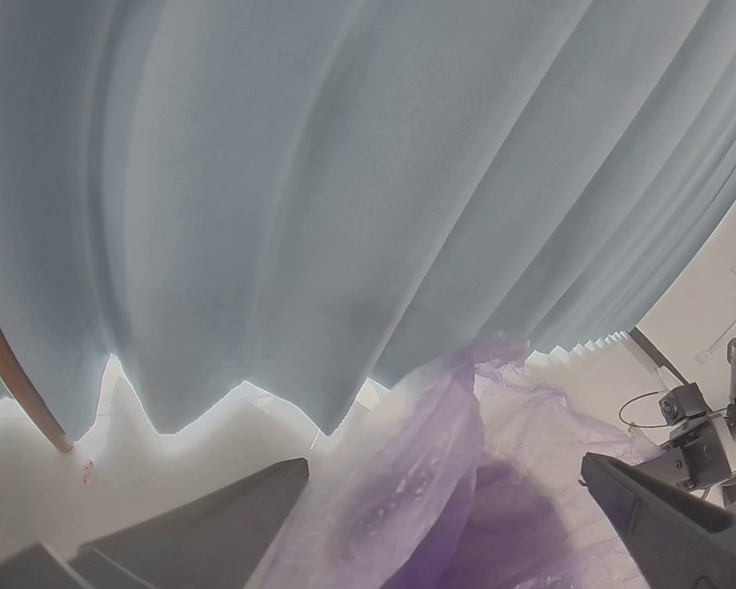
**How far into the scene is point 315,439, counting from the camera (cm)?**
roughly 42.6 cm

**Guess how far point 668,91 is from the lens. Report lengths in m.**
roughly 0.245 m

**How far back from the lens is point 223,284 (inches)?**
roughly 11.4 in

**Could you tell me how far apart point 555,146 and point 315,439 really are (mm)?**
roughly 505 mm

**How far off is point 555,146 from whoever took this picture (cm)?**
roughly 26.2 cm

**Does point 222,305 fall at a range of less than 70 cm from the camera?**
yes

